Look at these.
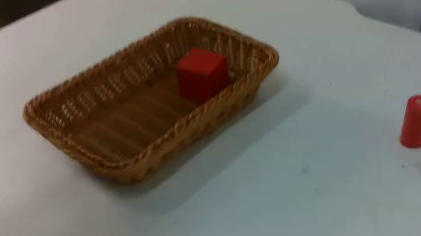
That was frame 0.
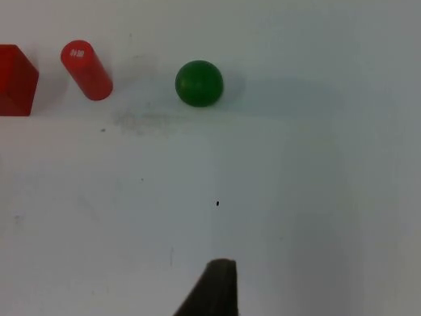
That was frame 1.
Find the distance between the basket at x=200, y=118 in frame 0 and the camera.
56.8 centimeters from the camera.
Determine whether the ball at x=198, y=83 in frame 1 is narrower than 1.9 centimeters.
no
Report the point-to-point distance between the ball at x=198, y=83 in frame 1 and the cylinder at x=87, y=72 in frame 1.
I get 9.7 centimeters.
